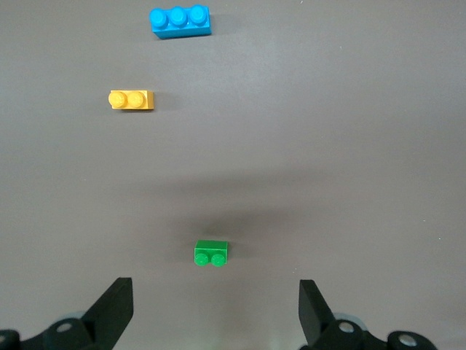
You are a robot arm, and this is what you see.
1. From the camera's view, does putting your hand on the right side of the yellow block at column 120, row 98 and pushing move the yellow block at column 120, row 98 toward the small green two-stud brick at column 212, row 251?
no
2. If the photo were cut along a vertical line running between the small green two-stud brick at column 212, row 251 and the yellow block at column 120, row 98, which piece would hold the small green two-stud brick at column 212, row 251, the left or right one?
right
